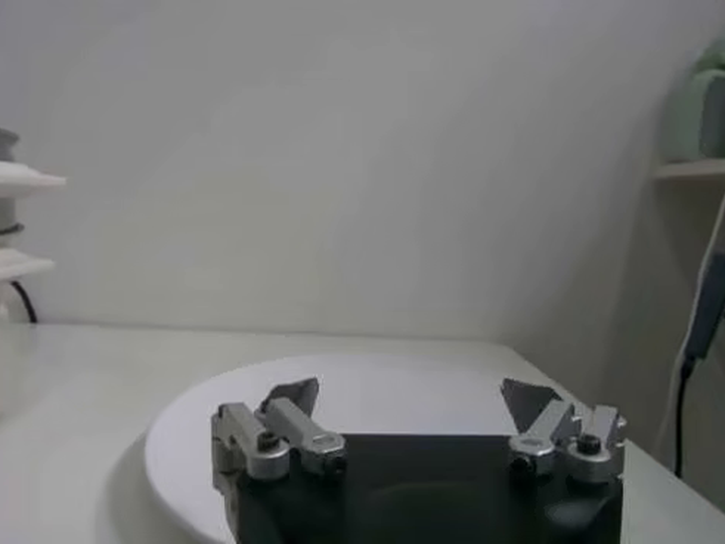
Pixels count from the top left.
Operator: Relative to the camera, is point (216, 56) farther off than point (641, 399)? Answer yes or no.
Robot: No.
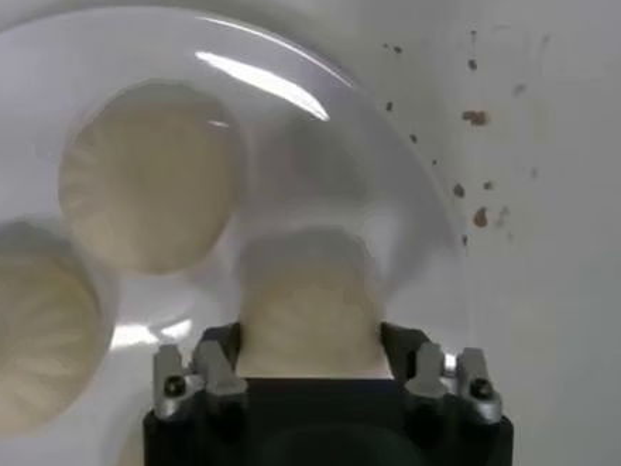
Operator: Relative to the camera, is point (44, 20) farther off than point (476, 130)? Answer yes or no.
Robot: No.
